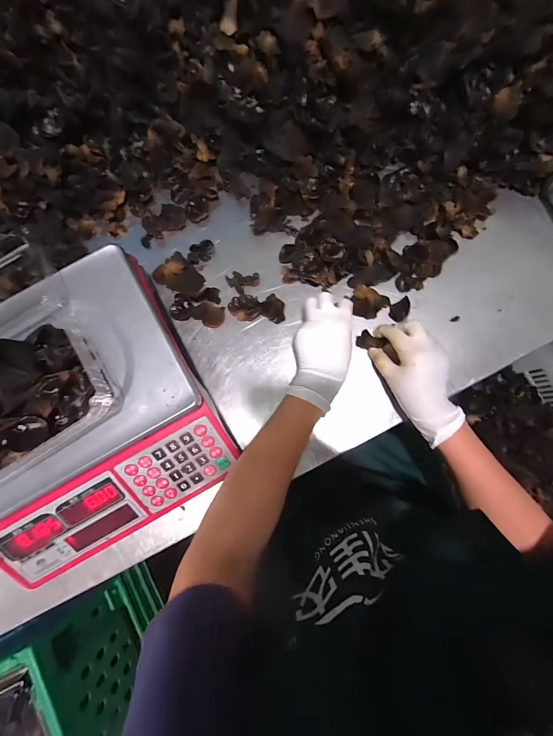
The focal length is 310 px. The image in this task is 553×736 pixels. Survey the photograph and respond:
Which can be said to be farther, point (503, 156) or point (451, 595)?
point (503, 156)

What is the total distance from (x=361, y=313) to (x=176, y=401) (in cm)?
27.8

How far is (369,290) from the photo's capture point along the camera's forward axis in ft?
1.43

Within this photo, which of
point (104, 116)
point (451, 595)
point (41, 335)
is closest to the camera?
point (451, 595)

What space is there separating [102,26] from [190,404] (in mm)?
481

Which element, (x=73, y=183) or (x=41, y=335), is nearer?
(x=41, y=335)

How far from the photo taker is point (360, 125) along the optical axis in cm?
41.9

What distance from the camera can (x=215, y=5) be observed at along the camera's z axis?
0.40 m

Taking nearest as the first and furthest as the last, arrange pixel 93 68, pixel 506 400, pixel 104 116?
1. pixel 93 68
2. pixel 104 116
3. pixel 506 400

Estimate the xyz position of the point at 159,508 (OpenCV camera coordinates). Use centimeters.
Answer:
(-14.3, 17.2, 38.2)

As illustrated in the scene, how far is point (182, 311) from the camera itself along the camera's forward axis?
1.506 feet

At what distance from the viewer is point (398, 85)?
40.3 centimetres

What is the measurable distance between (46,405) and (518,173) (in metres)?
0.68

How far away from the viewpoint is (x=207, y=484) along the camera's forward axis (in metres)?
0.39

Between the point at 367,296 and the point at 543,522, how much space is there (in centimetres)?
32.4

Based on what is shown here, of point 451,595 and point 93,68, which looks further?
point 93,68

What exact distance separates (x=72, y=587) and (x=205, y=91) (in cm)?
68.1

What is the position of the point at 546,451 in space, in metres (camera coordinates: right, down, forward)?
(0.607, 0.187, 0.702)

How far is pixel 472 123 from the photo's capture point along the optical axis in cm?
43.6

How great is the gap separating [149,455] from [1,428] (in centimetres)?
13.8

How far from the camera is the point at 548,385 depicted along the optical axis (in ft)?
2.44

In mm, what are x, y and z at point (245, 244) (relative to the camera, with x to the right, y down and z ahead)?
(-49, -195, 491)

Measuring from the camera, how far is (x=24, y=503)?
1.121ft
